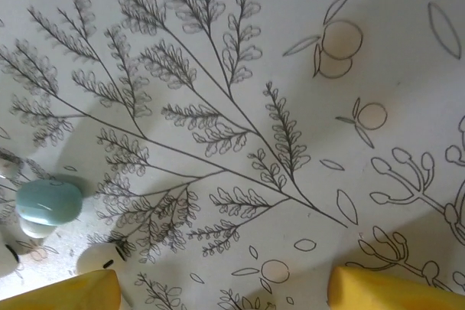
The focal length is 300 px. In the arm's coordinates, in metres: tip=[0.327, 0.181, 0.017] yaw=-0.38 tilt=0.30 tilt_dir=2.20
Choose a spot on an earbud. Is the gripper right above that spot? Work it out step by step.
Earbud: at (102, 256)
Going straight down, the gripper lands at: (231, 269)
Error right in the picture ≈ -0.044 m
Error up in the picture ≈ 0.004 m
Picture right, in the arm's axes = (cos(yaw), sin(yaw)) = (cos(-0.38), sin(-0.38)) = (0.929, -0.371)
Picture up, in the arm's axes = (-sin(yaw), cos(yaw)) = (0.371, 0.929)
Move = error right × picture right + error up × picture up = -0.044 × (0.929, -0.371) + 0.004 × (0.371, 0.929) = (-0.039, 0.020) m
Target = tip + move = (0.327, 0.181) + (-0.039, 0.020) = (0.288, 0.201) m
Distance to move = √((-0.039)² + 0.020²) = 0.044 m
Lined up (within 0.02 m)? 0.044 ≥ 0.02, so no
